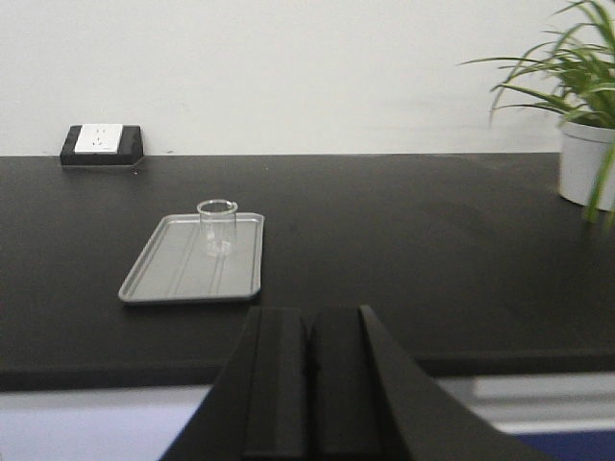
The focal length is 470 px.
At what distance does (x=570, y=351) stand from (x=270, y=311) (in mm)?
423

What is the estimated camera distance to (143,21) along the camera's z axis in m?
1.002

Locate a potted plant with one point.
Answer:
(581, 115)

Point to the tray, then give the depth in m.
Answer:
[168,279], 0.538 m

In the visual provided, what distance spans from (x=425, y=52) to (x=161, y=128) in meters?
0.610

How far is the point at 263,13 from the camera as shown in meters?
1.011

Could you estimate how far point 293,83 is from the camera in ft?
3.476

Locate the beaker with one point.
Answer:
(216, 228)

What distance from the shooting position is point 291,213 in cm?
74.6

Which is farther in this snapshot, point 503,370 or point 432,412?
point 503,370

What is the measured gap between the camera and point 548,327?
1.540 ft

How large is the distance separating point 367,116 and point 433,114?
0.154 metres

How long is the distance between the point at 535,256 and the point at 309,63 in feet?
2.126

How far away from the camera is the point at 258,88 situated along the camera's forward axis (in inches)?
41.73

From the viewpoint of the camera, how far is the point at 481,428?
69mm

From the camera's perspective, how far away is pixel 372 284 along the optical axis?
54.1 centimetres

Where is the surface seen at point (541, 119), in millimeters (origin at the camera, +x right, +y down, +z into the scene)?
(552, -221, 1121)

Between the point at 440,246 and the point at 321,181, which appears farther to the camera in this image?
the point at 321,181

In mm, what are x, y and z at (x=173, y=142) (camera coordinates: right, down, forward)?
(-301, -163, 1088)

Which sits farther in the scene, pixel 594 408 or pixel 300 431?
pixel 594 408
